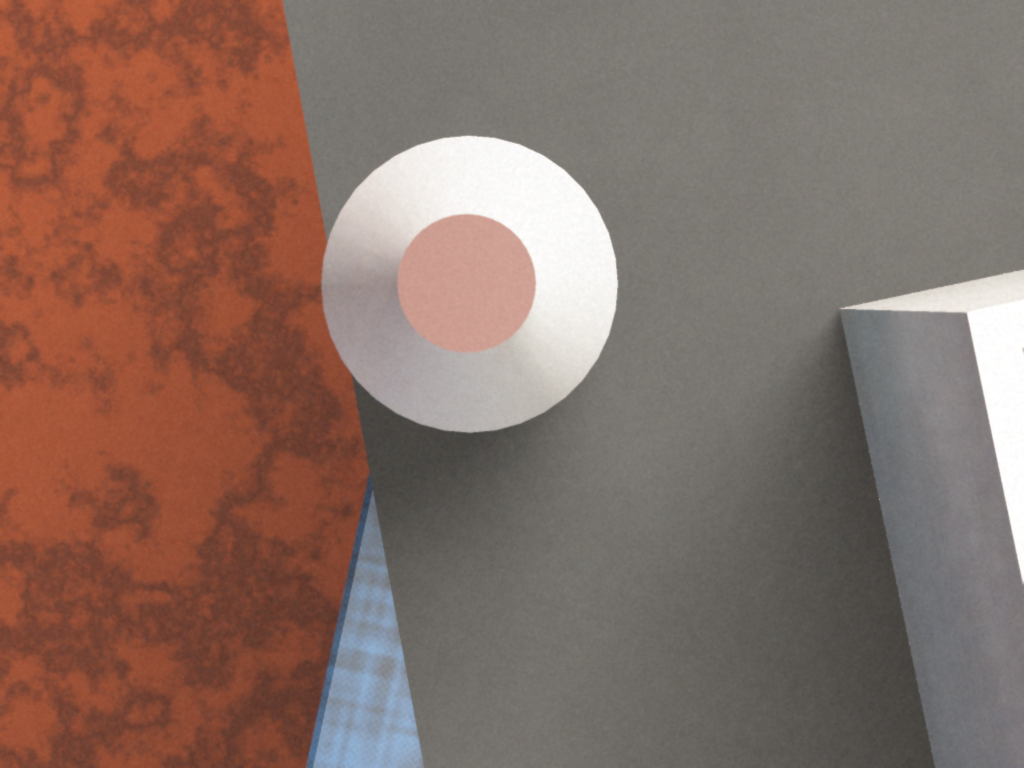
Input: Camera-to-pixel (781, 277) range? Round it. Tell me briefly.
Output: Pixel (781, 277) is at a depth of 32 inches.
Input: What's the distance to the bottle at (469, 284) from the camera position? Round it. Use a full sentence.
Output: Relative to the camera, the bottle at (469, 284) sits at a depth of 24 inches.
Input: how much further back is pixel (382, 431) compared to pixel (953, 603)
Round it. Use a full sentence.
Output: Along the viewing axis, pixel (382, 431) lies beyond pixel (953, 603) by 4 inches.
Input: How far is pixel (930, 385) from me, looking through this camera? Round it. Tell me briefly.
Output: Pixel (930, 385) sits 26 inches from the camera.
